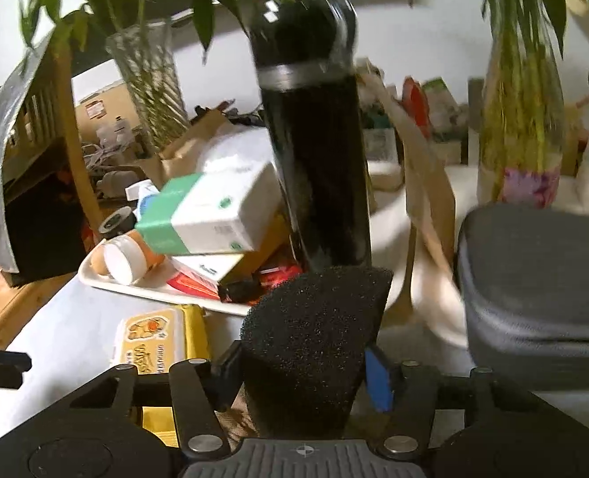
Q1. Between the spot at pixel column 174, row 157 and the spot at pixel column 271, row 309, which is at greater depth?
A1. the spot at pixel column 174, row 157

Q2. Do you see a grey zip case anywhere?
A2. yes

